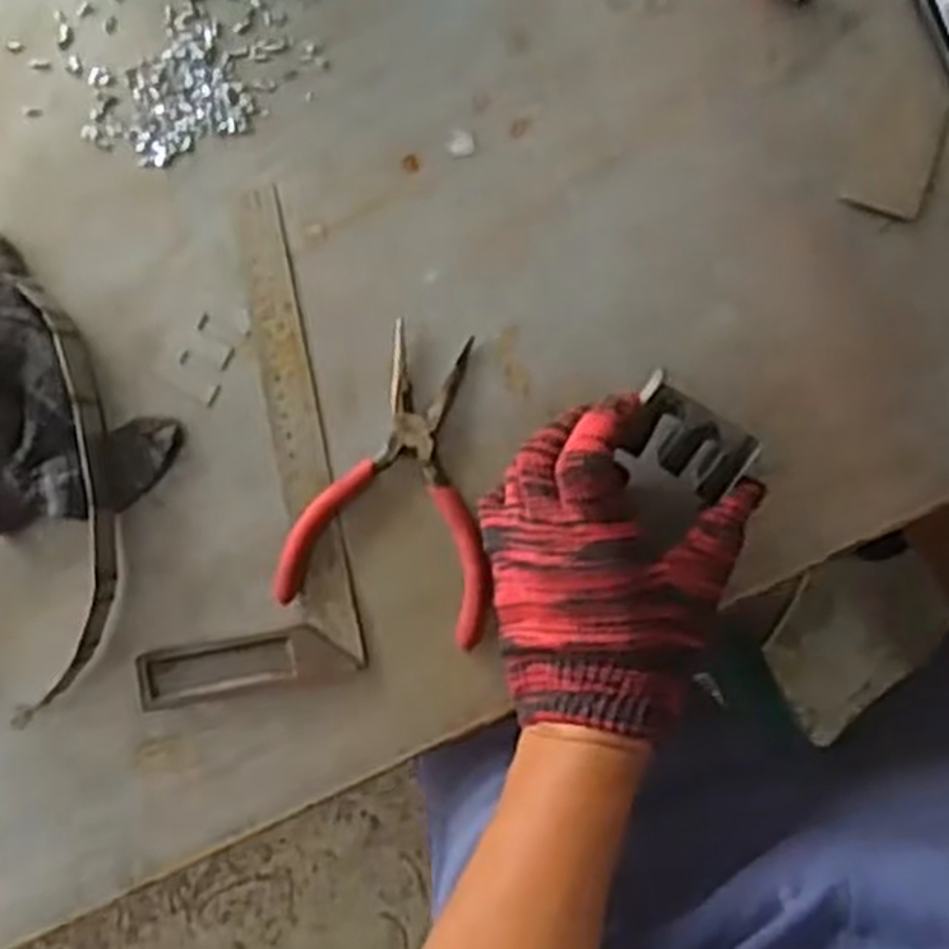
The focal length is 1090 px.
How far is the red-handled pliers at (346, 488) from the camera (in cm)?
53.7
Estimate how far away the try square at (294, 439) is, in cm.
55.5
